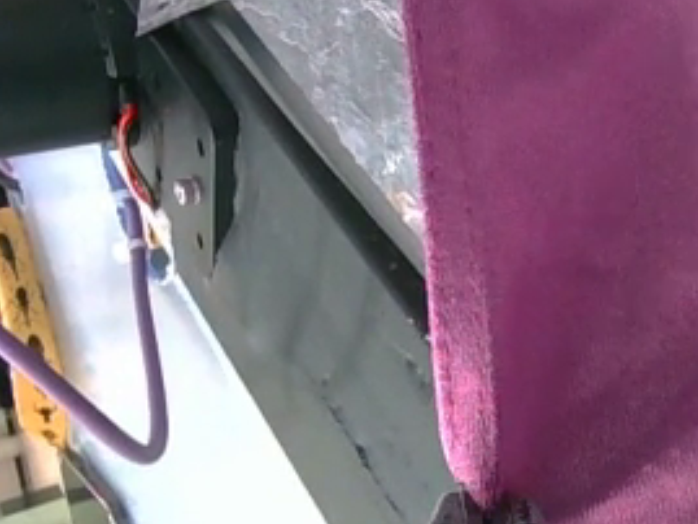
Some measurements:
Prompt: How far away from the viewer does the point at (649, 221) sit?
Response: It's roughly 16.4 centimetres from the lens.

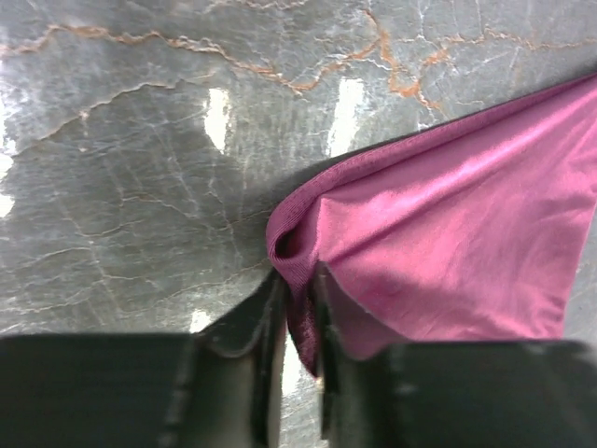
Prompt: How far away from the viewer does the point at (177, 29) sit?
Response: It's roughly 10.1 centimetres from the lens.

